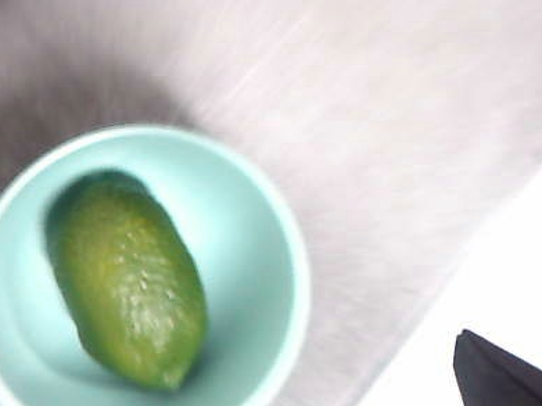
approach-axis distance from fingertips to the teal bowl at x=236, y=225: 0.13 m
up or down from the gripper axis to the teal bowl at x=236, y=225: down
